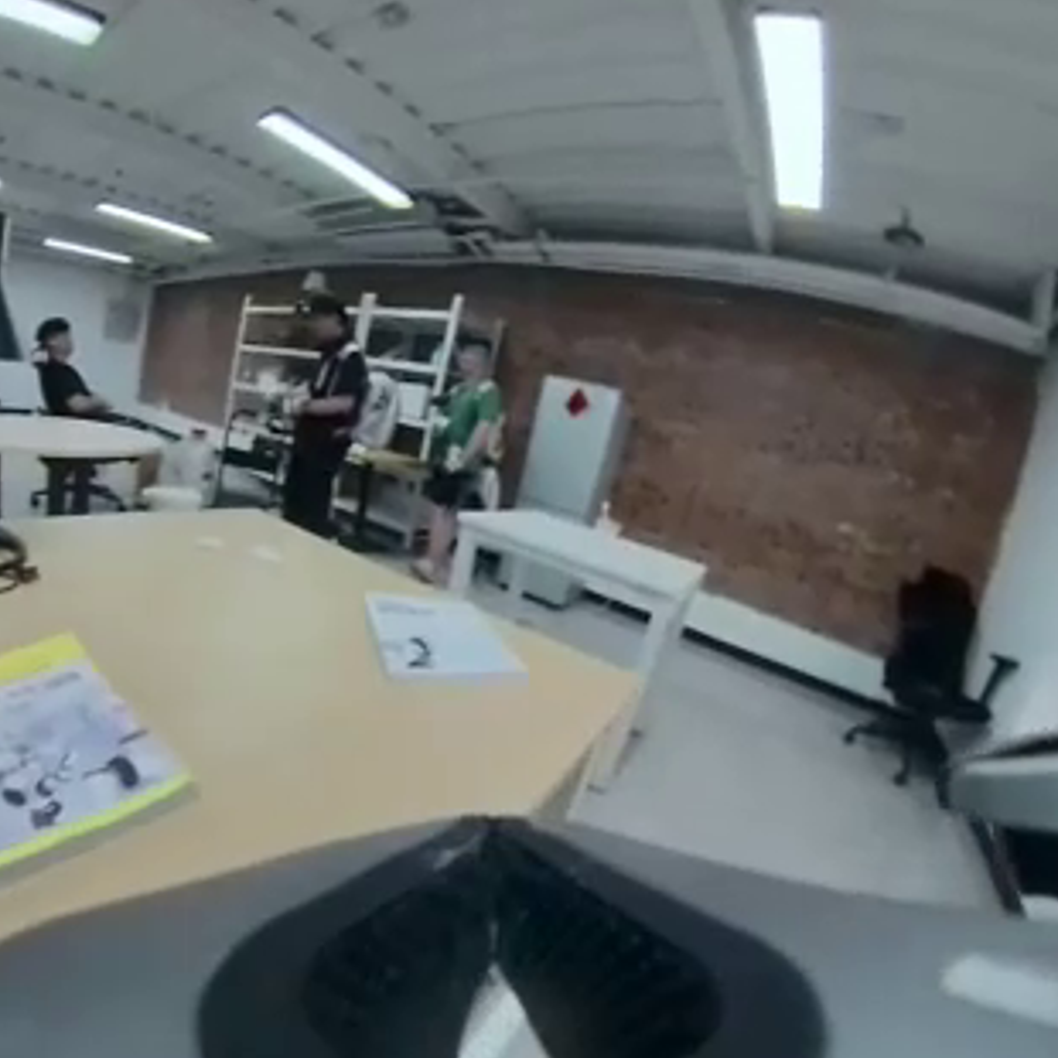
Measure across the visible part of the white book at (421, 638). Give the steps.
Physical size ≈ 19.5 cm
Edge pixels: (373, 638), (503, 638)
Size in pixels = 503 - 373 = 130 px
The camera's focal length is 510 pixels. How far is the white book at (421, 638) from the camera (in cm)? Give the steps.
Distance = focal length * physical size / size in pixels = 510 * 19.5 / 130 = 76.5 cm
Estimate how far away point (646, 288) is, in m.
3.389
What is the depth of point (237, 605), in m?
0.685
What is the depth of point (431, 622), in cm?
76.4
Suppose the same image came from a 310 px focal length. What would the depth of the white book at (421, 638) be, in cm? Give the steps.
Distance = focal length * physical size / size in pixels = 310 * 19.5 / 130 = 46.5 cm
